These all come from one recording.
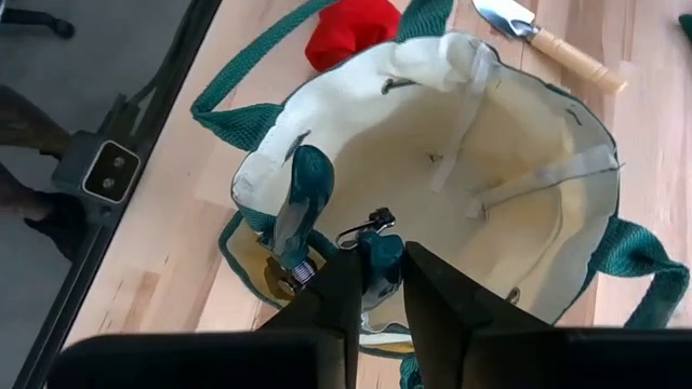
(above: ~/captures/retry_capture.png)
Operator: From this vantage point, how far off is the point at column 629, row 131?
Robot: 0.329 meters.
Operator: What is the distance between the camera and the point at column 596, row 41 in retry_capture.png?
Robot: 0.355 meters.
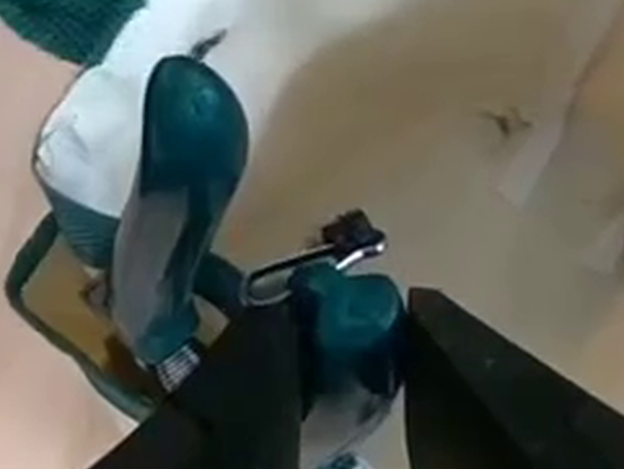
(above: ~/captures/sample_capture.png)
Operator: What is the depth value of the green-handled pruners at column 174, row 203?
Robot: 0.113 meters.
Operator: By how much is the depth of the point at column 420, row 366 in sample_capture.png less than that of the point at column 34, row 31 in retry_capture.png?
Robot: 1.264 meters.
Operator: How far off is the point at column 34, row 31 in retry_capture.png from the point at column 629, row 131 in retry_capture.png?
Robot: 1.917 meters.
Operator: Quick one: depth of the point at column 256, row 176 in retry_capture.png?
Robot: 0.165 meters.
